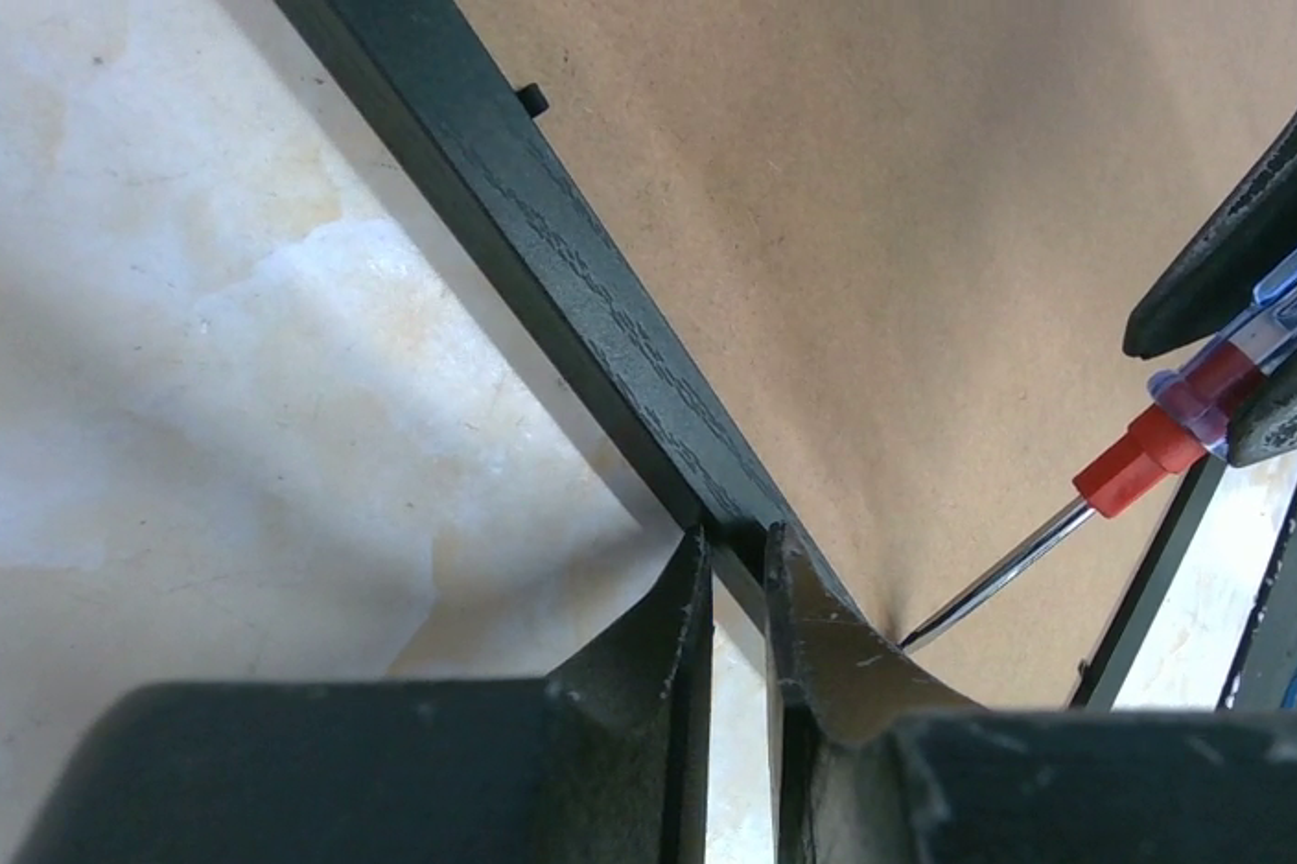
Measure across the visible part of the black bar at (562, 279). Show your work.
Physical size: about 1.9 cm
Edges: (515, 316), (612, 242)
Apparent size = sqrt((612 - 515)^2 + (316 - 242)^2) = 122 px
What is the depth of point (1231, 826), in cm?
3.1
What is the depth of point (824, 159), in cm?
16.2
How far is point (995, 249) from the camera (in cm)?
20.1
